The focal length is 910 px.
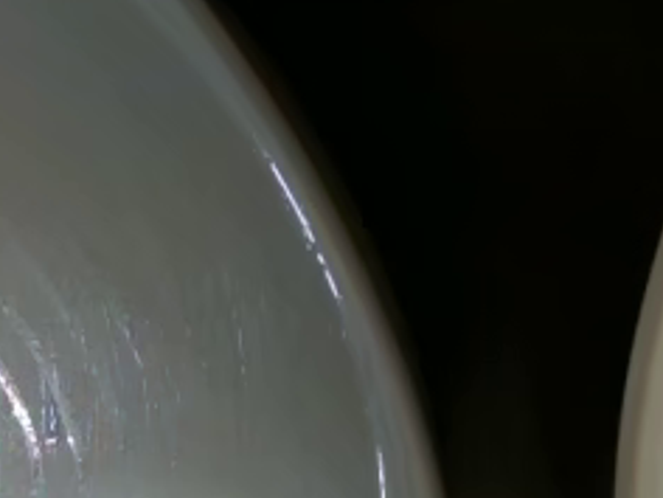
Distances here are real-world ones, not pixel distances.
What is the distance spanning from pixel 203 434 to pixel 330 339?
23 mm

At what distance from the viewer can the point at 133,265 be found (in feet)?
0.352

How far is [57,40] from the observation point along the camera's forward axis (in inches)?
4.01

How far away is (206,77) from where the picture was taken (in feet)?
0.316

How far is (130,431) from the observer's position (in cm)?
11.5

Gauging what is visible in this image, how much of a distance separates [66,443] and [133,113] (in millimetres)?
45

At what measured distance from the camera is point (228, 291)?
103 mm

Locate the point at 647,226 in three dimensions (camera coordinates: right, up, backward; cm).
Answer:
(3.0, 0.2, -8.4)

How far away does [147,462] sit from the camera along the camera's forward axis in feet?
0.381

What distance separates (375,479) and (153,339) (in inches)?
1.21

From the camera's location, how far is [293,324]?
10.2cm

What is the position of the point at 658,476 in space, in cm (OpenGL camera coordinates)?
(3.4, -2.3, -8.9)

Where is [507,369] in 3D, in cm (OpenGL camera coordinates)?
(1.9, -1.3, -9.4)

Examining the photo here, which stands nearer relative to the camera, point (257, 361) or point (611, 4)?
point (611, 4)

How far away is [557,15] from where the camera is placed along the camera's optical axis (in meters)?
0.084

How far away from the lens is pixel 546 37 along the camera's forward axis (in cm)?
8.4

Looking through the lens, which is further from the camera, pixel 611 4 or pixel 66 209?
pixel 66 209

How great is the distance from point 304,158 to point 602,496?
48 millimetres

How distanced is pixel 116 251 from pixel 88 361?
0.016 meters
